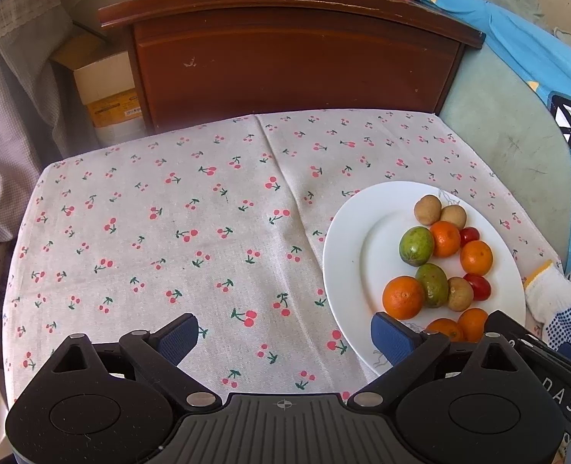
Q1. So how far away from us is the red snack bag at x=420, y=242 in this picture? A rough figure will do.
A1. I can't tell, because I don't see any red snack bag.

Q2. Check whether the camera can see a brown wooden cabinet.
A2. Yes

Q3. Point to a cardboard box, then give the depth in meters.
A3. x=106, y=94, 0.37 meters

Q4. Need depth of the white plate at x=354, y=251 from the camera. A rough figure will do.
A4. 0.22 meters

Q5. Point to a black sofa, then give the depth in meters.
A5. This photo doesn't show any black sofa.

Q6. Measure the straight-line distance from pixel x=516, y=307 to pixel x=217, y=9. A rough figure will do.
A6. 0.42 meters

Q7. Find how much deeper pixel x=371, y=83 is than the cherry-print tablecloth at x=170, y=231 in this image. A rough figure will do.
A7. 0.11 meters

